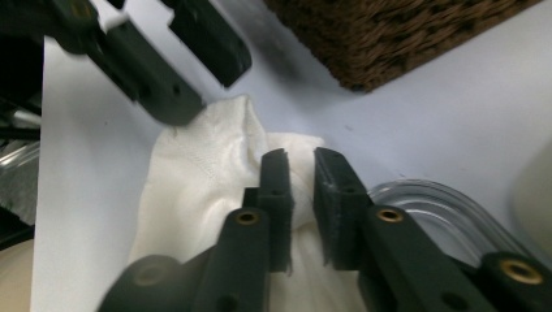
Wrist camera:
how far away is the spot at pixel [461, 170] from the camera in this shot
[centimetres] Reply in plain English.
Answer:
The spot at pixel [461, 170] lies at roughly 12.3 centimetres from the camera.
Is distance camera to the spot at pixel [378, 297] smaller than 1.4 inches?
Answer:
Nope
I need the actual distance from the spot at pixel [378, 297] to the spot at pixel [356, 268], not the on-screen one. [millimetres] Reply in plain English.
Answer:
As the crow flies, the spot at pixel [378, 297] to the spot at pixel [356, 268] is 13 millimetres.
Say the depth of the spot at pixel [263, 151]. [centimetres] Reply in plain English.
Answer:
Looking through the camera, the spot at pixel [263, 151] is about 11.8 centimetres away.
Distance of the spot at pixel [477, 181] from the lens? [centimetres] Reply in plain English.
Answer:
In this image, the depth of the spot at pixel [477, 181] is roughly 11.9 centimetres.
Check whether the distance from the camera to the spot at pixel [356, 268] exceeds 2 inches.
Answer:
Yep
